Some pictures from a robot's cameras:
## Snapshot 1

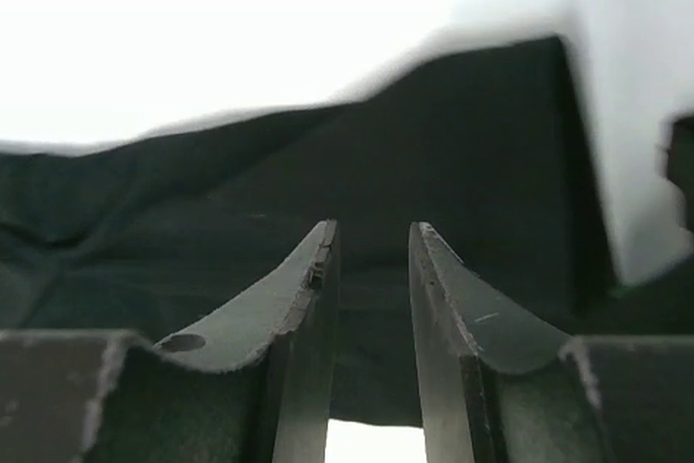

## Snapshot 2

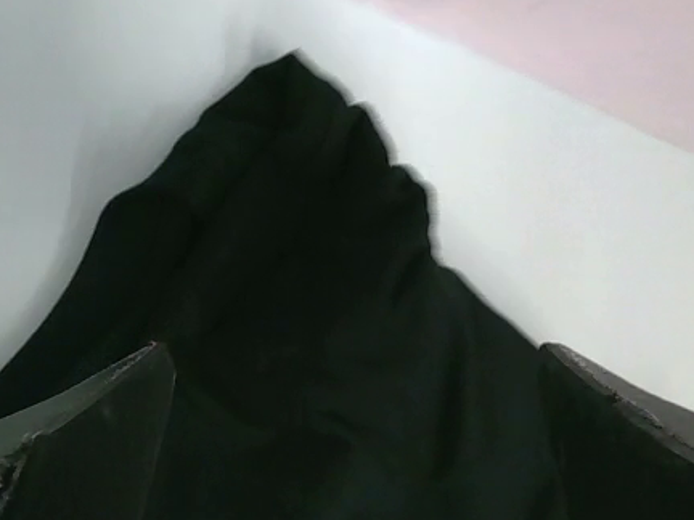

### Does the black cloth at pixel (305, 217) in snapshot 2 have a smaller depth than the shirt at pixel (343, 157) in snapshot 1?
yes

